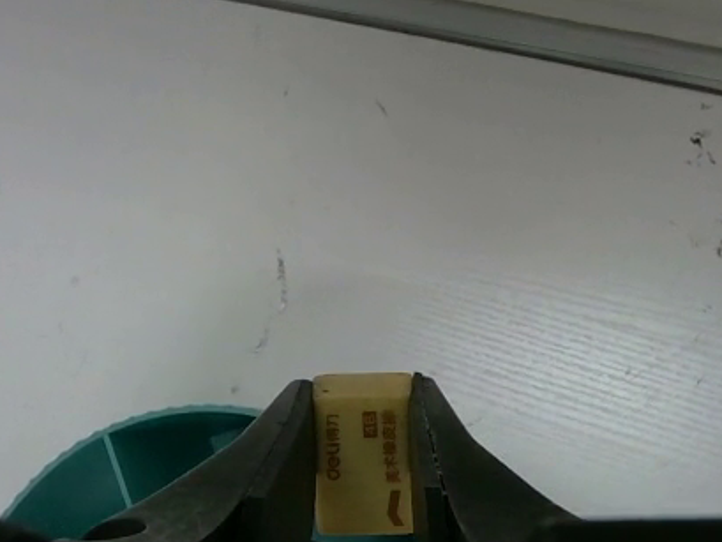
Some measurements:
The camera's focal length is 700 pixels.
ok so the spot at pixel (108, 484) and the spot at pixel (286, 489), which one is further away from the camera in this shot The spot at pixel (108, 484)
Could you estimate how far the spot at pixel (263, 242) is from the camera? 305mm
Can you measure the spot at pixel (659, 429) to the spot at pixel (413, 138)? 154mm
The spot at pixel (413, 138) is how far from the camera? 302mm
